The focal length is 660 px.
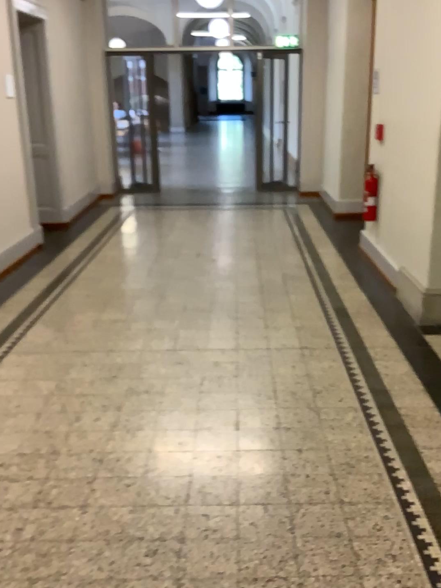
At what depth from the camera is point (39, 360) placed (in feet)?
13.1

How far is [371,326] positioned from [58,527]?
2.59 m

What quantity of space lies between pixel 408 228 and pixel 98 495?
3.07m

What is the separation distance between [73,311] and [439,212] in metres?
2.63

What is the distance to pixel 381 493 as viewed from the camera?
103 inches

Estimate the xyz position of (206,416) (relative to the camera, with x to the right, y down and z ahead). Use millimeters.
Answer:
(-72, 606, 3293)

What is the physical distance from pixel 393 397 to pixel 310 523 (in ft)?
3.83

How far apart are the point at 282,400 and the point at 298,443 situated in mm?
443

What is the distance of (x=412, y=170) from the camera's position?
464 cm

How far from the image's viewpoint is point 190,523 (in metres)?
2.48

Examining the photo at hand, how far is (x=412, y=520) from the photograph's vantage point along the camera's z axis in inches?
96.3

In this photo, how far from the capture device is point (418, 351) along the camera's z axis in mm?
4035

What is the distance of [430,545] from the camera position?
2315mm

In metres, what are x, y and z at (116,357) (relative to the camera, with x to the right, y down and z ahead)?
(-0.63, 0.38, 4.01)

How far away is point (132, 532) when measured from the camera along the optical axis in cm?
243

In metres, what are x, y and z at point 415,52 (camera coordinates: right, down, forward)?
(1.37, -1.69, 4.61)

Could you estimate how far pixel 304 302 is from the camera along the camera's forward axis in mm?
4915

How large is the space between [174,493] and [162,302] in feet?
8.08
